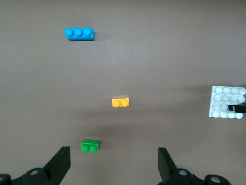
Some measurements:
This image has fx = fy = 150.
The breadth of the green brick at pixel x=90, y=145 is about 0.07 metres.
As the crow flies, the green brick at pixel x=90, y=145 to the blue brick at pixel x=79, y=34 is 0.40 metres.
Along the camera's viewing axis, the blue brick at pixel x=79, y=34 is 0.51 metres out.
